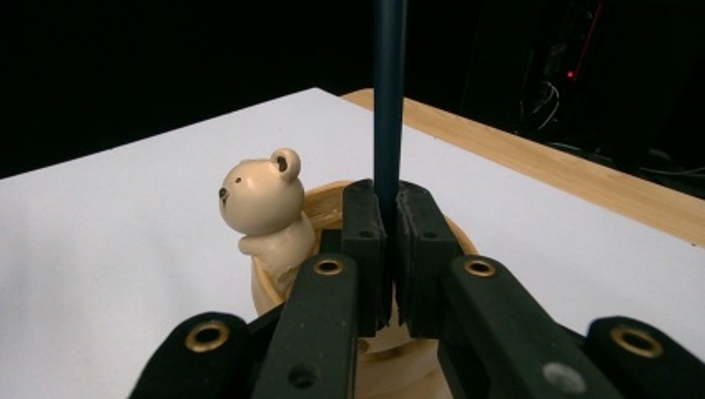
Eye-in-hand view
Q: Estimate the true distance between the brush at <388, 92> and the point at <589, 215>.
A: Close to 23 cm.
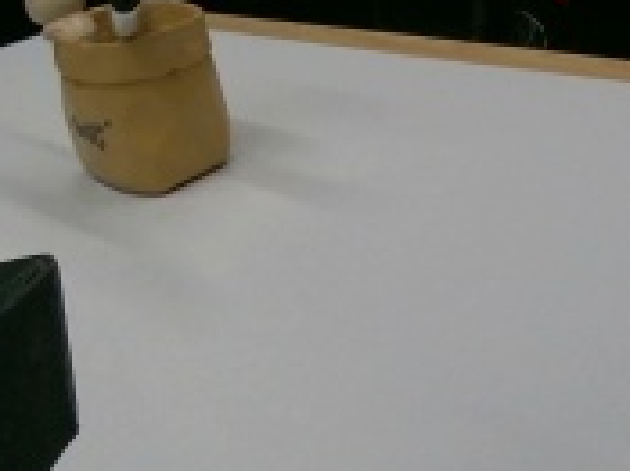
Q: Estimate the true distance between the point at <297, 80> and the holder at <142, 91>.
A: Close to 17 cm.
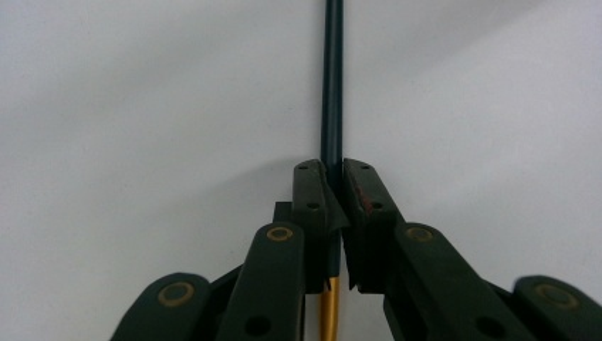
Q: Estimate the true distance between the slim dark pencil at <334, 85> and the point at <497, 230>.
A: Close to 8 cm.
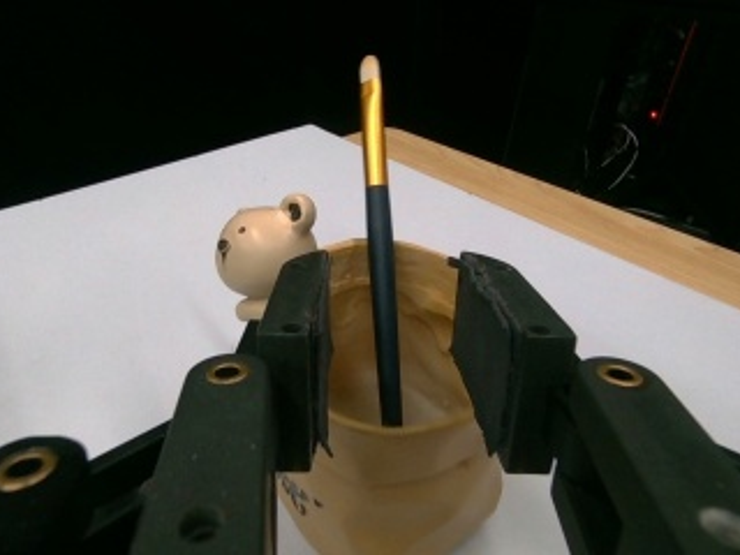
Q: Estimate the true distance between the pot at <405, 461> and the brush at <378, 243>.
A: Close to 5 cm.
